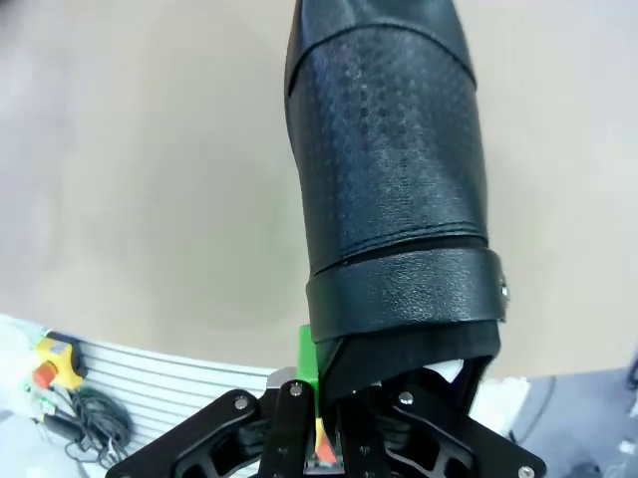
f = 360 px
### Report the depth value at the point at (38, 406). (in inches) Roughly is fine.
20 inches.

### Report the depth value at the point at (23, 380). (in inches) Roughly is fine.
19 inches.

### Report the depth value at the point at (320, 35). (in inches) Roughly is fine.
4 inches.

### Report the depth value at the point at (321, 334). (in inches) Roughly is fine.
4 inches.

### Report the depth value at the point at (353, 291). (in inches) Roughly is fine.
4 inches.

### Report the depth value at the point at (567, 427). (in inches) Roughly is fine.
58 inches.

